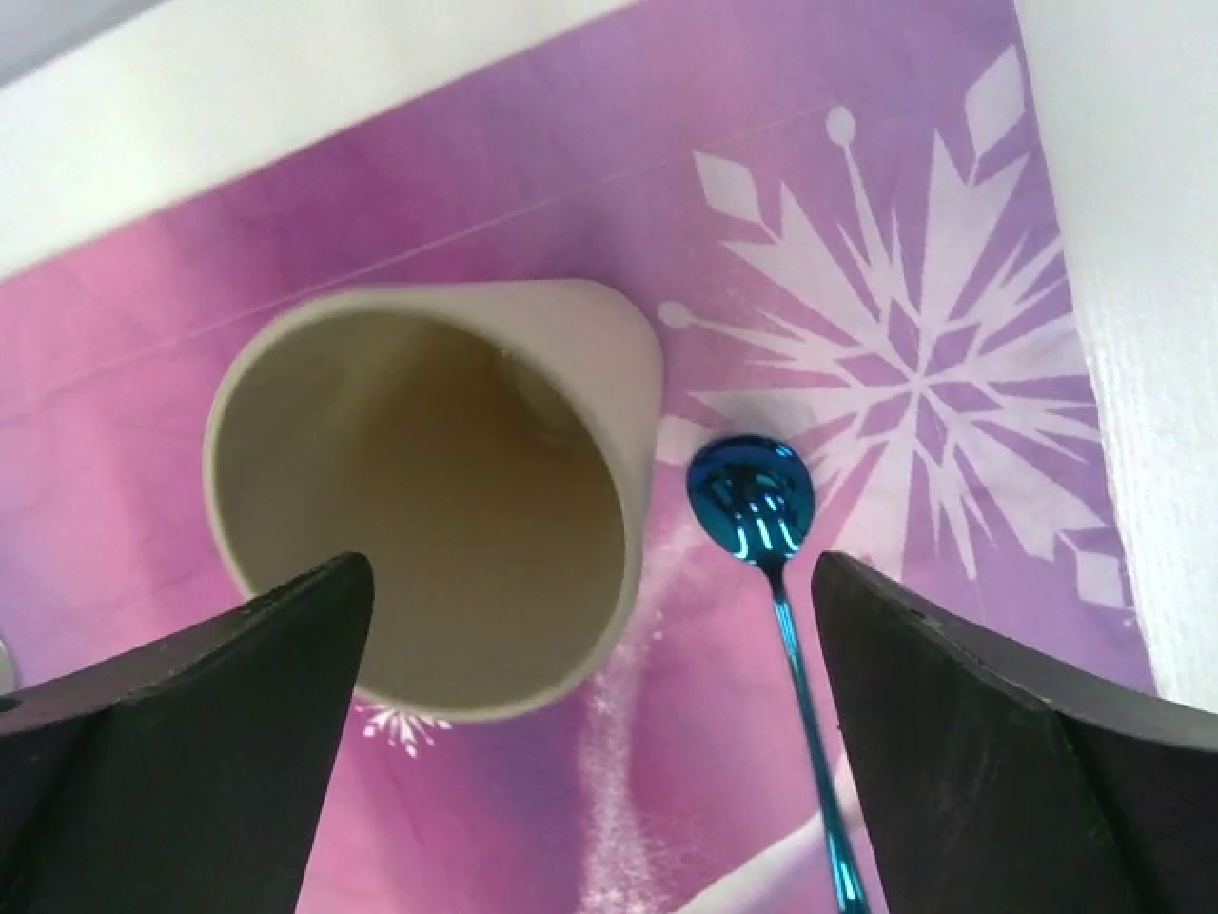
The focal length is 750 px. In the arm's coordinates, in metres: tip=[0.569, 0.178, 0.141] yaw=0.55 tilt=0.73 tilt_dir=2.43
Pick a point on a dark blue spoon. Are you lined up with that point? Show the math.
Dark blue spoon: pixel (746, 484)
Where the gripper would land, going straight down: (677, 468)
Error right in the picture ~ 0.024 m
Error up in the picture ~ 0.001 m
Picture right, in the arm's axes = (cos(yaw), sin(yaw)) = (cos(0.55), sin(0.55)) = (0.853, 0.523)
Picture up, in the arm's axes = (-sin(yaw), cos(yaw)) = (-0.523, 0.853)
Move = error right * picture right + error up * picture up = 0.024 * (0.853, 0.523) + 0.001 * (-0.523, 0.853) = (0.020, 0.013) m
New position = tip + move = (0.569, 0.178) + (0.020, 0.013) = (0.589, 0.191) m
Length of the move = sqrt(0.020**2 + 0.013**2) = 0.024 m
Lined up (within 0.02 m)? 0.024 >= 0.02, so no
